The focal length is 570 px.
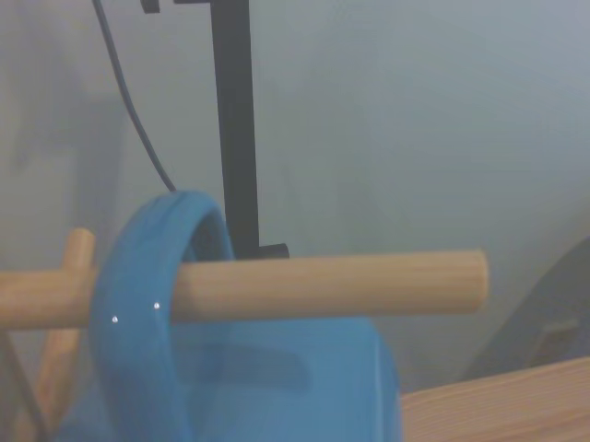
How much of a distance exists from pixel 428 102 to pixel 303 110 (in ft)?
0.50

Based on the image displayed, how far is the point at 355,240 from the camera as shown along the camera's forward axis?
76.0cm

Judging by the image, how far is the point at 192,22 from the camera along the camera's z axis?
1.779 ft

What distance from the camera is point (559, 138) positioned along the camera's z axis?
0.75 metres

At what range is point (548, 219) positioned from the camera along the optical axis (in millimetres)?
841

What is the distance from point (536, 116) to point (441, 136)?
129 millimetres

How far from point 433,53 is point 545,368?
34.6cm

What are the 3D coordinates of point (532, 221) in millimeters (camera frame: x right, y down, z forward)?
(349, -4, 834)

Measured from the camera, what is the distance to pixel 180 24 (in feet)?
1.77

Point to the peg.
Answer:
[324, 286]

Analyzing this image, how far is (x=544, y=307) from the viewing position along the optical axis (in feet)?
3.19

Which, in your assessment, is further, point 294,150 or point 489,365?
point 489,365

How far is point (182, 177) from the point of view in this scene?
2.091ft

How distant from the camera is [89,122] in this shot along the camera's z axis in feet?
1.91

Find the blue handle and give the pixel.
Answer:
[147, 312]

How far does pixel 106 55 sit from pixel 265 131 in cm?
17.9

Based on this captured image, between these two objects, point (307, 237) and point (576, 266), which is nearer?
point (307, 237)

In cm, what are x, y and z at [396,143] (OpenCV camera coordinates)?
(12.5, -9.8, 68.3)

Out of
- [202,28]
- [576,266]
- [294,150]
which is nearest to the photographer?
[202,28]
